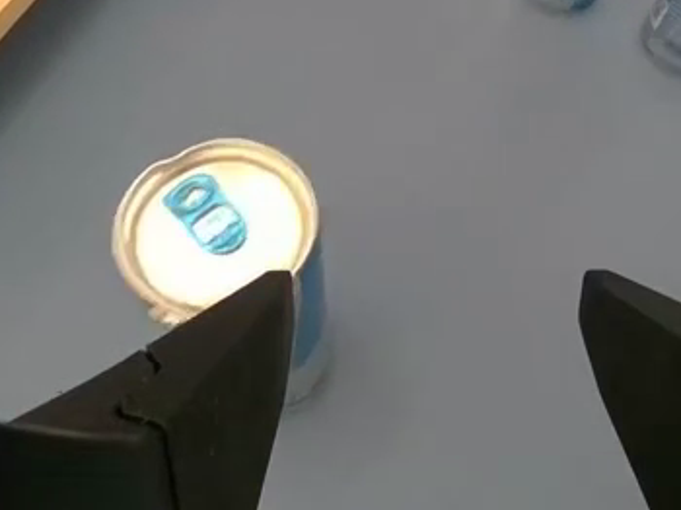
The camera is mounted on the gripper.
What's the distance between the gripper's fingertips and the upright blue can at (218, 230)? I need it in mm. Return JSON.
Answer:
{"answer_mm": 66}
